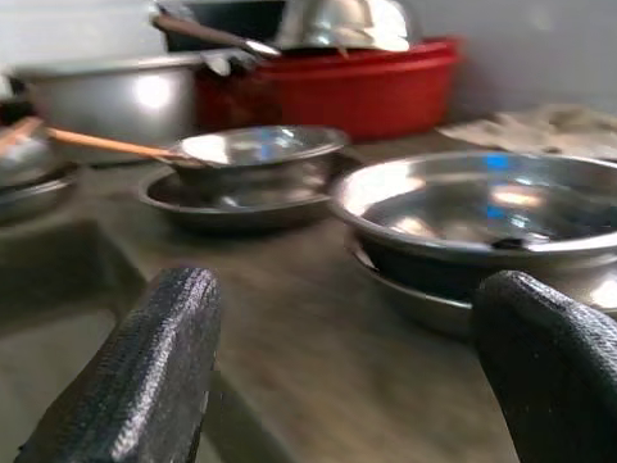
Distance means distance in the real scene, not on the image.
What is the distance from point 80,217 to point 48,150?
6.7cm

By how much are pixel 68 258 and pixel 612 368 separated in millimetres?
462

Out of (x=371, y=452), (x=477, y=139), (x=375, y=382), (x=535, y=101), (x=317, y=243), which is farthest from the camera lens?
(x=535, y=101)

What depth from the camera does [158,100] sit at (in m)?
0.629

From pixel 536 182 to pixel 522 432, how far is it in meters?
0.251

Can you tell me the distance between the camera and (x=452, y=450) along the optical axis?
0.550ft

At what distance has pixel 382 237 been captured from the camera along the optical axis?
221 millimetres

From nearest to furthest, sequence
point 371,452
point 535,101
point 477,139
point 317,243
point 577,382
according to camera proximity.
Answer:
1. point 577,382
2. point 371,452
3. point 317,243
4. point 477,139
5. point 535,101

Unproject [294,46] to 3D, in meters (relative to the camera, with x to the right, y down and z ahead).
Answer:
(-0.017, -0.225, 0.638)

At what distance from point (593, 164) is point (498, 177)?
0.051 metres

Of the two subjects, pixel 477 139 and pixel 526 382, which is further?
pixel 477 139

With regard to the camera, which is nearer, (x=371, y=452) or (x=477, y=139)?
(x=371, y=452)

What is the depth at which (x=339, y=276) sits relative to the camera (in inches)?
11.58

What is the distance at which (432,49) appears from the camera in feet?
2.021

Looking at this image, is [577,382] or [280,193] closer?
[577,382]

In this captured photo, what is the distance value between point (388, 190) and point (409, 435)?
0.527 ft

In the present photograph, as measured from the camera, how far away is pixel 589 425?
6.5cm

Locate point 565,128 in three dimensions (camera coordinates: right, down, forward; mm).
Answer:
(293, -117, 597)

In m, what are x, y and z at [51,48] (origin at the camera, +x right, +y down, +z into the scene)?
(-0.436, -0.312, 0.883)

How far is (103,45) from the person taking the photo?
916 millimetres

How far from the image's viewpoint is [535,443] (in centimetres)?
7.9

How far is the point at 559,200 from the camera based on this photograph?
294 mm

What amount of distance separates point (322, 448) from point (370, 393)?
3.3 cm
